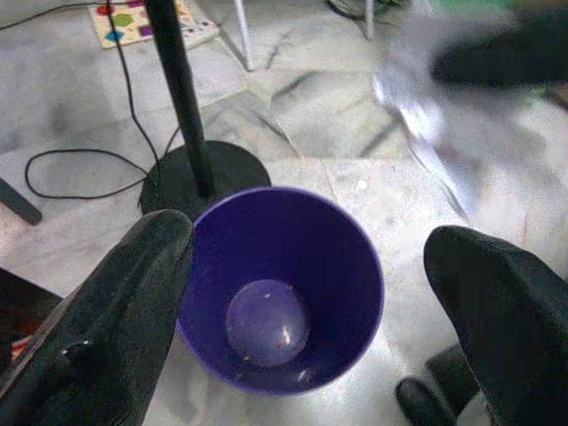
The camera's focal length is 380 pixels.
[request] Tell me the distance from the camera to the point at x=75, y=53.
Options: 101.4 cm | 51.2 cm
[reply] 101.4 cm
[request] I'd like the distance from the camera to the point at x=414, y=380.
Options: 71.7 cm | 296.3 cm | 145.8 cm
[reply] 71.7 cm
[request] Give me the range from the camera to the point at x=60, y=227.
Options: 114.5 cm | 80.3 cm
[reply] 80.3 cm
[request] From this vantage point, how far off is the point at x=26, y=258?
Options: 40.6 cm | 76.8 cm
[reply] 76.8 cm
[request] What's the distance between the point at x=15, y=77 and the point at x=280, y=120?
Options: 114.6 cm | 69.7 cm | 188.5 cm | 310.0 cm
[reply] 69.7 cm
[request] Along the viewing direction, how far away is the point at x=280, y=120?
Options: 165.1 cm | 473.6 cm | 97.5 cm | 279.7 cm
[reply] 97.5 cm
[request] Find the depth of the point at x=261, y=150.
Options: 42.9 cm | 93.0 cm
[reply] 93.0 cm
